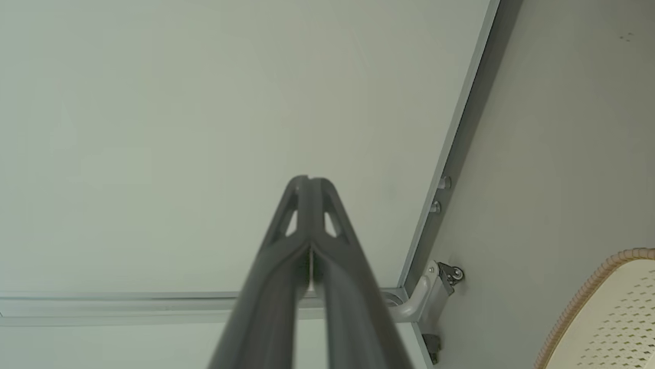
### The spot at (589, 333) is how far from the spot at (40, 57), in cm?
I get 94.9 centimeters.

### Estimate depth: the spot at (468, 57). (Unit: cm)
It's about 76.0 centimeters away.

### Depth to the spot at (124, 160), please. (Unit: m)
The camera is 0.787 meters from the spot at (124, 160).

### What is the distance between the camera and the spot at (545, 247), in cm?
Estimated at 68.5 centimeters.

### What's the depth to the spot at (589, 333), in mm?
461 millimeters.

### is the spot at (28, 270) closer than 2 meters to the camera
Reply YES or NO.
YES

